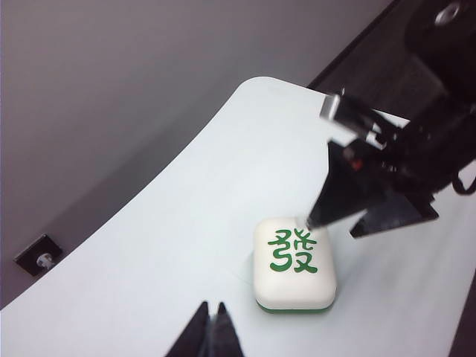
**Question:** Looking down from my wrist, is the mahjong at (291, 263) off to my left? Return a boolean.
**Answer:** false

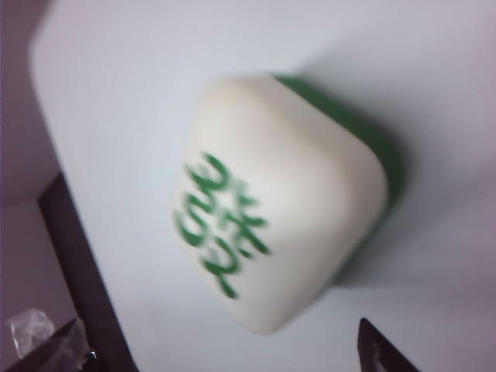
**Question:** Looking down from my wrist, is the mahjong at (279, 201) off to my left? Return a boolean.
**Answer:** false

